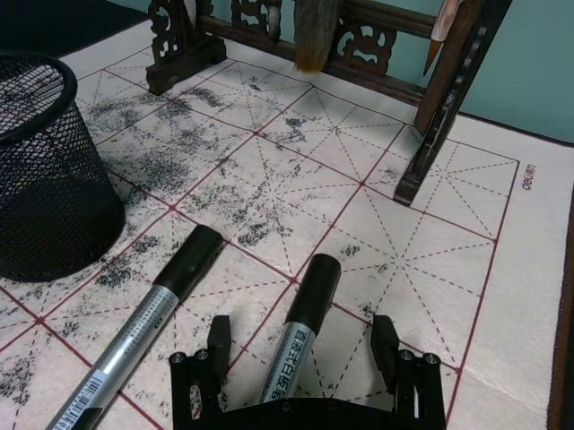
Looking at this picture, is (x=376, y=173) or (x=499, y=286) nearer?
(x=499, y=286)

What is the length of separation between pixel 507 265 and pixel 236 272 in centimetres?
17.2

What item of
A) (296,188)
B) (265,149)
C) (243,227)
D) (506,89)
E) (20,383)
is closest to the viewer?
(20,383)

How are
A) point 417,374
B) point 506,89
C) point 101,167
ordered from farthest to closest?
1. point 506,89
2. point 101,167
3. point 417,374

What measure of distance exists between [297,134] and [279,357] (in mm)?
196

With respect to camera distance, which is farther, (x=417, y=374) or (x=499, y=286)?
(x=499, y=286)

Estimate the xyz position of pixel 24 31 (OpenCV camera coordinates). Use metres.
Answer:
(-0.310, -0.218, 0.417)

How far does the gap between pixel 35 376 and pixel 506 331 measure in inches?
9.75

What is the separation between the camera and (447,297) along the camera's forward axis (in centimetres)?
20.9

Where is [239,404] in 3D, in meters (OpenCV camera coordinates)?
(-0.022, 0.091, 0.169)

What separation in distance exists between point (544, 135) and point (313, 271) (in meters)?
0.28

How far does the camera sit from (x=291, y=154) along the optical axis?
0.950 feet

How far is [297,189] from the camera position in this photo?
0.26 metres

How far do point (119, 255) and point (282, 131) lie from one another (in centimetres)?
16.8

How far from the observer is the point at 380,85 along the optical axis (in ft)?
0.86

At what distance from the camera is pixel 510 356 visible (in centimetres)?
18.6

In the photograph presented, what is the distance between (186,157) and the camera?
282 mm

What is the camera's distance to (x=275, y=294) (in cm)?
20.8

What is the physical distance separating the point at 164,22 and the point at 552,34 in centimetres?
32.5

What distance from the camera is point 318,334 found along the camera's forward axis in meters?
0.19

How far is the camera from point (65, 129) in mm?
168

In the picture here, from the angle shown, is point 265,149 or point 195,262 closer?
point 195,262

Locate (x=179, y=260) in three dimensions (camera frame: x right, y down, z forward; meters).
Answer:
(-0.060, 0.026, 0.201)
